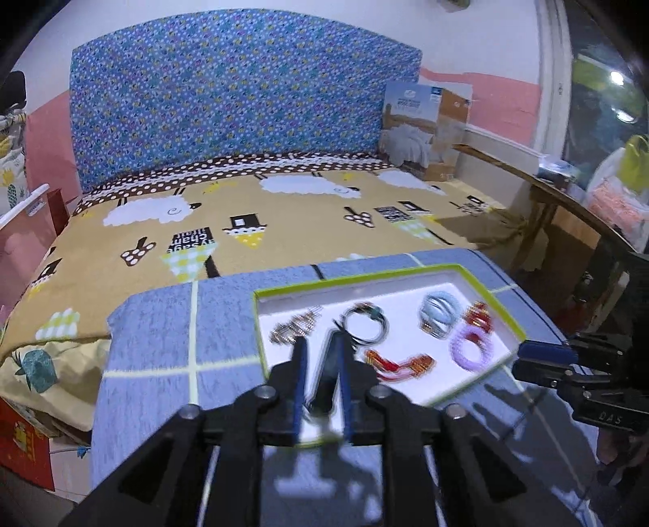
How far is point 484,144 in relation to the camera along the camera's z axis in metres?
1.018

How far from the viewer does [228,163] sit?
101.2 centimetres

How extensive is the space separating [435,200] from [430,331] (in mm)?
816

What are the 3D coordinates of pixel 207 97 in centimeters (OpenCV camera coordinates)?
(-51.8, -82.3, 82.6)

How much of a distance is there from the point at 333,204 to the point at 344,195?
0.324 ft

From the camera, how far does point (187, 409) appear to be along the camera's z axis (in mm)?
66

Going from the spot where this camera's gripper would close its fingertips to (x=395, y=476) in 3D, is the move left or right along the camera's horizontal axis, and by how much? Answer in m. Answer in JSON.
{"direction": "right", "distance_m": 0.018}

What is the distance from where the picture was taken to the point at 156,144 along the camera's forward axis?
84.5 centimetres

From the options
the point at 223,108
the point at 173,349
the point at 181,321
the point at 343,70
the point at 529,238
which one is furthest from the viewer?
the point at 343,70

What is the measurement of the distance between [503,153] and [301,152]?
1.107 meters

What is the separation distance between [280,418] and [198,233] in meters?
0.542

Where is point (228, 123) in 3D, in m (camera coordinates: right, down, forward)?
(-0.438, -0.730, 0.953)

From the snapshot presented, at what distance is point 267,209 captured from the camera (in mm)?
647

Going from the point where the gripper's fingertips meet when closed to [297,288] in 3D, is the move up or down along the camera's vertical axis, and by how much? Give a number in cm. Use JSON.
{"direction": "up", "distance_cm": 2.5}

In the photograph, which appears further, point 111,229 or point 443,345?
point 111,229

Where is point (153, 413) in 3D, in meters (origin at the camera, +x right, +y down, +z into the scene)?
(-0.141, 0.113, 0.151)

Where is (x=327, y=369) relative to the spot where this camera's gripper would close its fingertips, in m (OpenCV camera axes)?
(0.004, 0.027, 0.032)

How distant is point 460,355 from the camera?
0.224m

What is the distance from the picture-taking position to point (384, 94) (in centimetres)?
111.7

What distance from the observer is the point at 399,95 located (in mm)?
1031

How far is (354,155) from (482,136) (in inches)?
30.51

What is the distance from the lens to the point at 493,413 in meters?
0.173

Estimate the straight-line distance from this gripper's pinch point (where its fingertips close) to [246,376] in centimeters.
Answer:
10.8

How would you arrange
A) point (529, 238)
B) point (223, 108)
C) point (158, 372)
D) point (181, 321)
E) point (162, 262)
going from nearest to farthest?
point (158, 372) → point (181, 321) → point (162, 262) → point (529, 238) → point (223, 108)

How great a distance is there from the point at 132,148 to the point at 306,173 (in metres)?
0.854

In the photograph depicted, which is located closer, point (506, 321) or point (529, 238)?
point (506, 321)

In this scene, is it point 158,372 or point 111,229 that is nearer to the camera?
point 158,372
